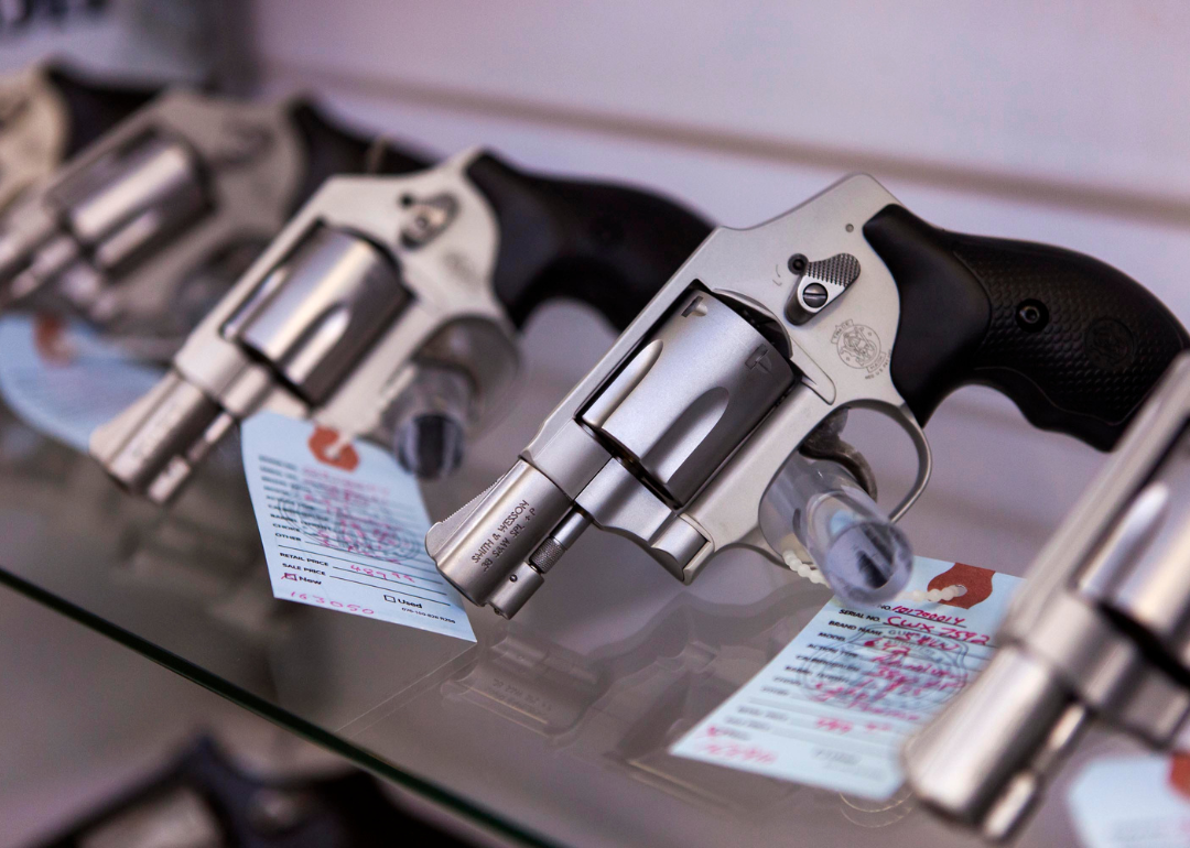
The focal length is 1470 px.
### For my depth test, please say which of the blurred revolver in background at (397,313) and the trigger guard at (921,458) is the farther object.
The blurred revolver in background

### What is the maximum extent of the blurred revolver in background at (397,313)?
~158 mm

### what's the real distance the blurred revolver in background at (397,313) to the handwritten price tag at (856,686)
~154 mm

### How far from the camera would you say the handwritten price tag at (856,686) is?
~281 mm

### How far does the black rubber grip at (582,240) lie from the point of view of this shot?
~368 mm

